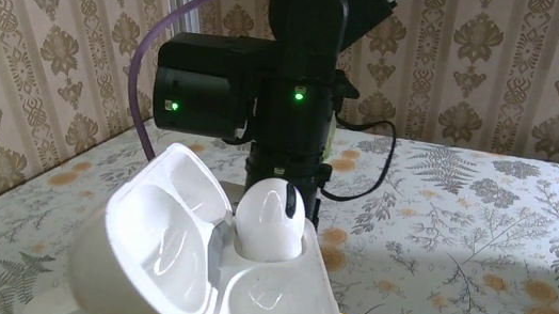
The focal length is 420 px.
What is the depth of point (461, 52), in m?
0.65
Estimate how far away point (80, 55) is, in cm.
66.0
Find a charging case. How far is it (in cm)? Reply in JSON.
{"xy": [160, 275], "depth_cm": 6.4}
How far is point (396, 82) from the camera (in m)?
0.71
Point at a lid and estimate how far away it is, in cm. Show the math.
Position in the image: (144, 256)
Opposite edges: (110, 199), (212, 312)
Size in pixels = √((212 - 110)² + (312 - 199)²) = 152 px
Physical size ≈ 2.4 cm
Depth = focal length × physical size / size in pixels = 420 × 2.4 / 152 = 6.6 cm
